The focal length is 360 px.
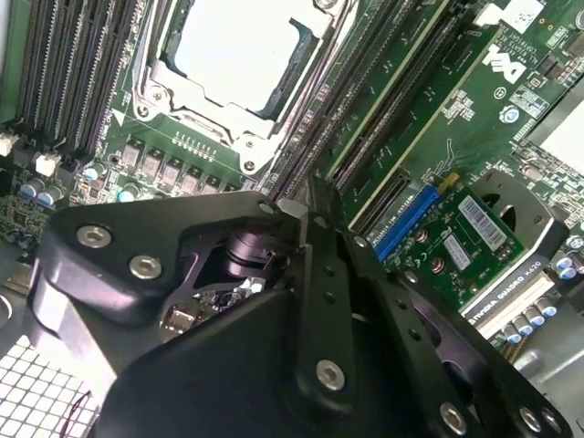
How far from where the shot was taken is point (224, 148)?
0.586ft

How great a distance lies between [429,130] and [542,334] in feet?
0.513

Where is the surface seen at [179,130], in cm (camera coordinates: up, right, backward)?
(4.2, -5.4, -17.4)

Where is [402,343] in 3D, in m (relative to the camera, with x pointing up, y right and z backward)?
(-0.028, 0.025, -0.079)

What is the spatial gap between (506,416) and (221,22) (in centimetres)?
15.7

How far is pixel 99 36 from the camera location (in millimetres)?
153

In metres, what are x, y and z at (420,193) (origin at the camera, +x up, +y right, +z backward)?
(0.012, 0.067, -0.187)

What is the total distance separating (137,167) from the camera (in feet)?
0.603

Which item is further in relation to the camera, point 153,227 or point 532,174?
point 532,174

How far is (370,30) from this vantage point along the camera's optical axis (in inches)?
5.87

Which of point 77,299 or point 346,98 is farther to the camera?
point 346,98

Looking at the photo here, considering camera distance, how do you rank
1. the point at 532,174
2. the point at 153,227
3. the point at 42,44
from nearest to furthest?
the point at 153,227
the point at 42,44
the point at 532,174

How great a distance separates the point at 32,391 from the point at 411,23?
0.232 metres

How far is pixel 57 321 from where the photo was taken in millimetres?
71

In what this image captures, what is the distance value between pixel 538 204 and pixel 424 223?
0.183ft

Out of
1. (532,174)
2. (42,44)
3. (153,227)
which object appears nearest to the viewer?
(153,227)

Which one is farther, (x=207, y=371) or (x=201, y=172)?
(x=201, y=172)

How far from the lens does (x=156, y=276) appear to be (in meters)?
0.070

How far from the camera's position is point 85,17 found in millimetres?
149

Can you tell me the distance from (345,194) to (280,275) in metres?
0.087

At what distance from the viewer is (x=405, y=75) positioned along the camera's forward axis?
15.7cm

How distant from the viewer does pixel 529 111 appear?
0.164 meters

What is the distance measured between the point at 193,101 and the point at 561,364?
249 mm
